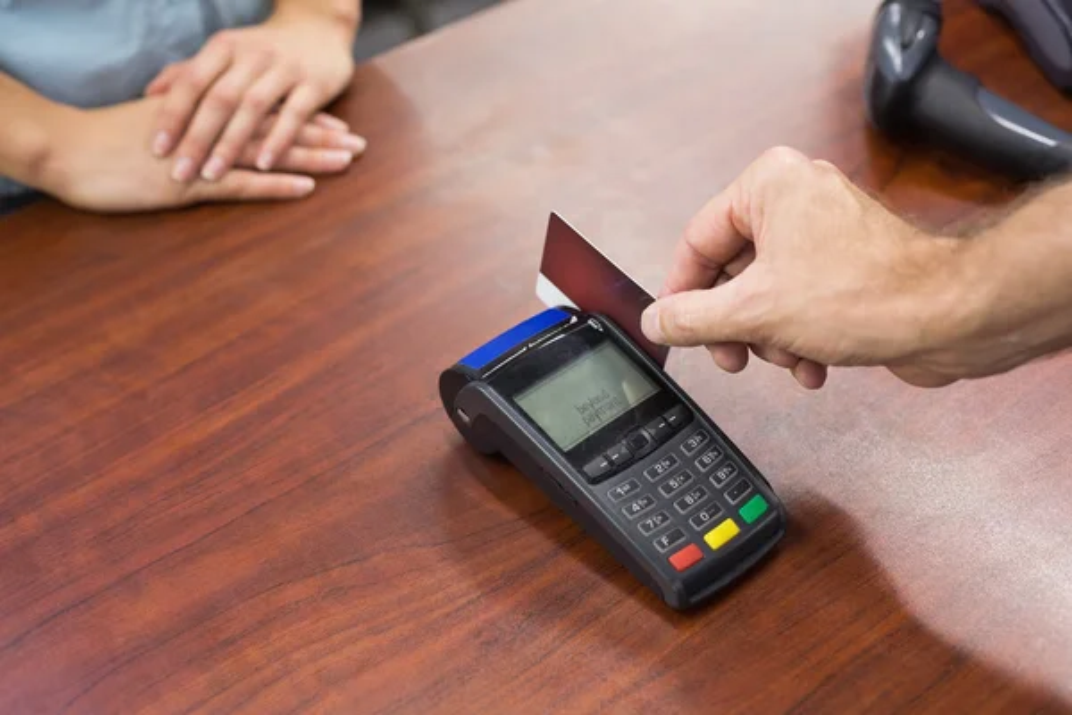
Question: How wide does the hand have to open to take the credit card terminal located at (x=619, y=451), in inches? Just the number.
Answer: 2.9

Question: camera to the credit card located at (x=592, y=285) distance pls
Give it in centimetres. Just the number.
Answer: 76.9

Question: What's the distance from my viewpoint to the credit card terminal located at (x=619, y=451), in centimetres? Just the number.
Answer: 73.2

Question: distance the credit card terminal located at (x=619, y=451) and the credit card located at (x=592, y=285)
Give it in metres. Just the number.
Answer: 0.084

